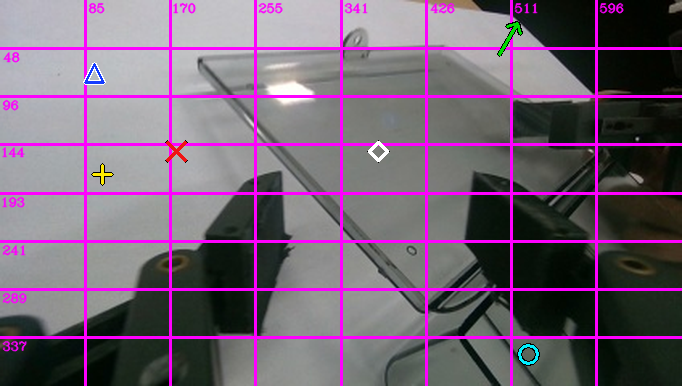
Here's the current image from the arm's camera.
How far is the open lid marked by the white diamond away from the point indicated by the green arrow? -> 0.424 m
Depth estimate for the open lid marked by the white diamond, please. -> 0.180 m
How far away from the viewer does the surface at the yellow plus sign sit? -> 0.111 m
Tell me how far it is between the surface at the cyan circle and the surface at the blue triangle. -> 0.206 m
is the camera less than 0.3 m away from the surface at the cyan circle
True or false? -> True
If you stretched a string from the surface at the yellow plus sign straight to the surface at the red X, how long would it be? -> 0.025 m
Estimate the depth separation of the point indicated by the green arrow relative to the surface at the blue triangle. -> 0.342 m
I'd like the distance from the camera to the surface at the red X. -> 0.127 m
